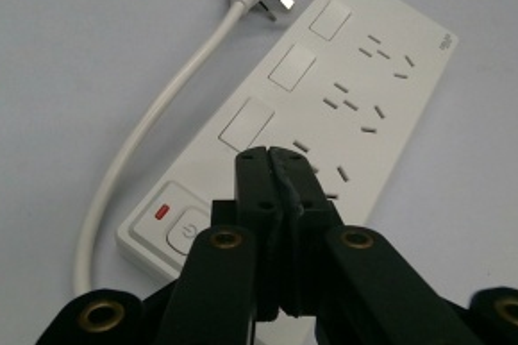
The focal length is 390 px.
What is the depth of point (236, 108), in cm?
18.4
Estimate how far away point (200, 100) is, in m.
0.21
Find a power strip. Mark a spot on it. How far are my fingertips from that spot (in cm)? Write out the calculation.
Where the fingertips would meet: pixel (275, 184), depth ≈ 11.2 cm
Power strip: pixel (329, 100), depth ≈ 19.6 cm
Ahead = object depth - fingertip depth = 19.6 - 11.2 = 8.4 cm
Right of the fingertips ≈ 3.5 cm
Down from the fingertips ≈ -4.0 cm
Distance = √(ahead² + right² + down²) = √(8.4² + 3.5² + (-4.0)²) = 9.9 cm
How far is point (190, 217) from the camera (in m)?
0.16
